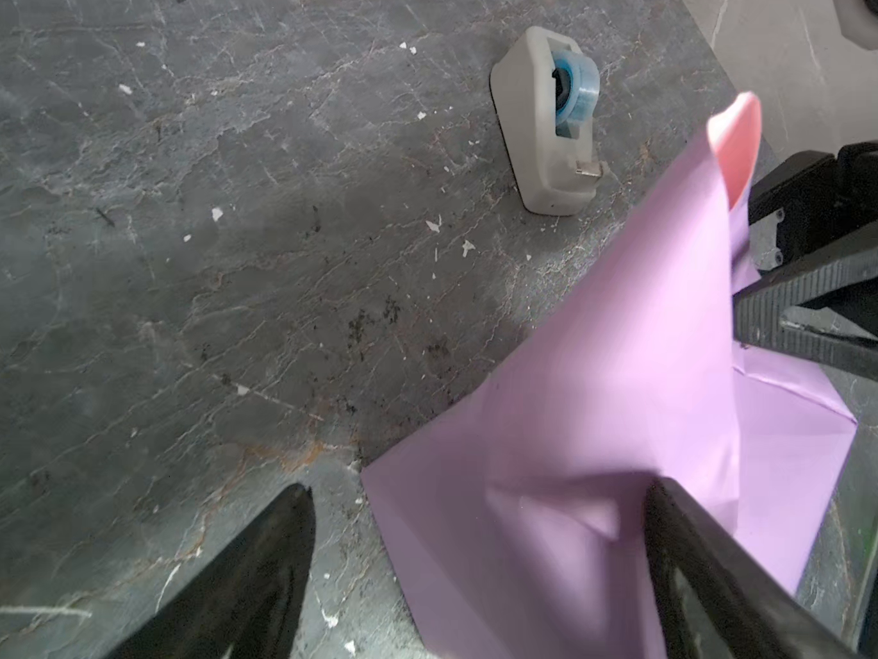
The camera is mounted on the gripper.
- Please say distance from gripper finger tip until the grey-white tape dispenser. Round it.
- About 10 inches.
